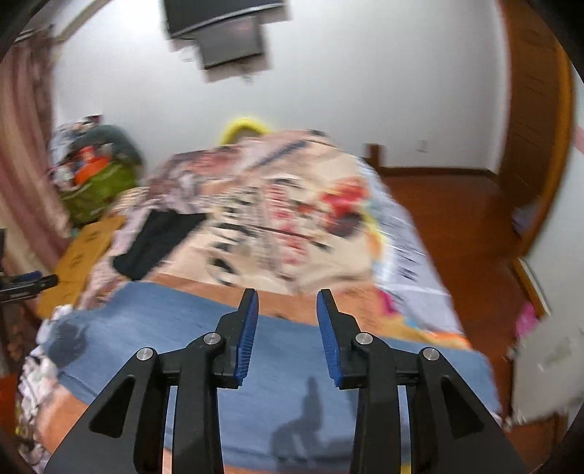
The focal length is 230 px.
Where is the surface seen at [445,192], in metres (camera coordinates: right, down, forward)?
(1.167, -0.363, 1.319)

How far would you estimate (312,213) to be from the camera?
47.5cm

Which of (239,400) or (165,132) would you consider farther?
(165,132)

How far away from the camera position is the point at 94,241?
67.6 centimetres

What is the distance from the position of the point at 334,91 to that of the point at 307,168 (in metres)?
1.011

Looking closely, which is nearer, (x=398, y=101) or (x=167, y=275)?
(x=167, y=275)

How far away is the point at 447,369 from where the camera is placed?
0.175 ft

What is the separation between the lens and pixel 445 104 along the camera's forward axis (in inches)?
43.65

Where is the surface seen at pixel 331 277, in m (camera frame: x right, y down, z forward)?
(0.075, 0.059, 0.364)

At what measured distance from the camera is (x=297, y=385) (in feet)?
0.685

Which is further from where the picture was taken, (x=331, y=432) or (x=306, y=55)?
(x=306, y=55)

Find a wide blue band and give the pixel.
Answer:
[175, 328]

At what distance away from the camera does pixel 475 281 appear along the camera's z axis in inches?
31.48

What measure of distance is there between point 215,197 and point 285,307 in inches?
17.79

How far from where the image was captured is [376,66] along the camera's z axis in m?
1.018

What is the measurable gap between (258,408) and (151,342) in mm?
162

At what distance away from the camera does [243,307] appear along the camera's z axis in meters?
0.099

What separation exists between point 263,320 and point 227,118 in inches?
56.29
